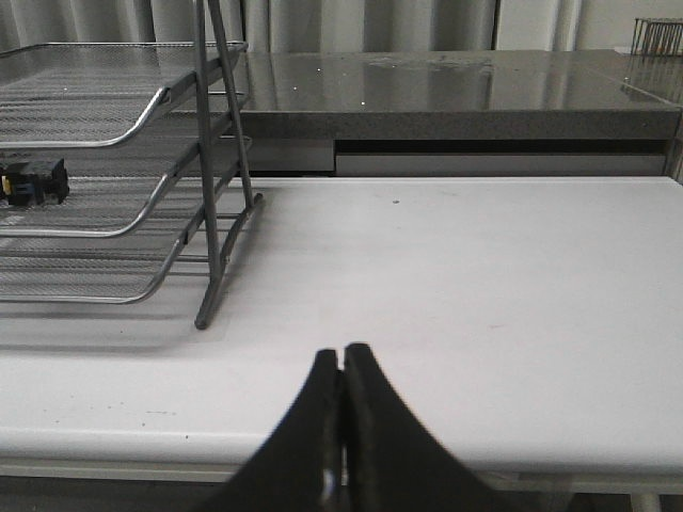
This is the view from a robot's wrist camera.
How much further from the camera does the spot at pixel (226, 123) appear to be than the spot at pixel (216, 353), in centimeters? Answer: 12.6 cm
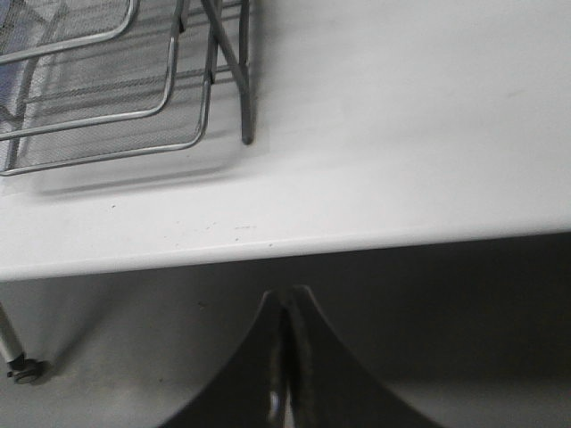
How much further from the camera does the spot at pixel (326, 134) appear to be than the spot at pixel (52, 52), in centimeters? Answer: 10.0 cm
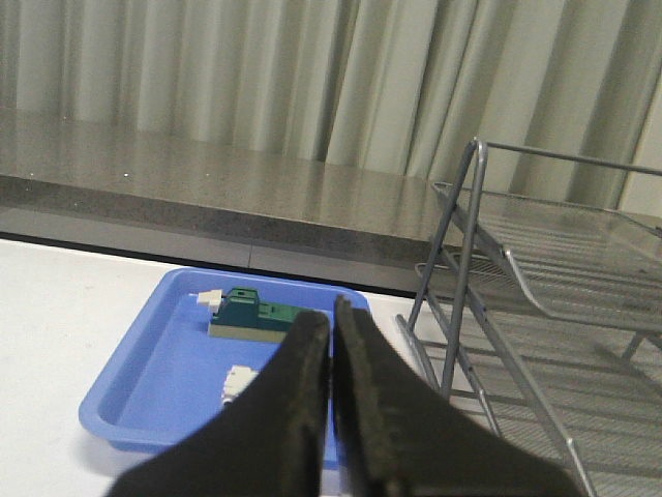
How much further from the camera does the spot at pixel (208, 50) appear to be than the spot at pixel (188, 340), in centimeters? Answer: 67.8 cm
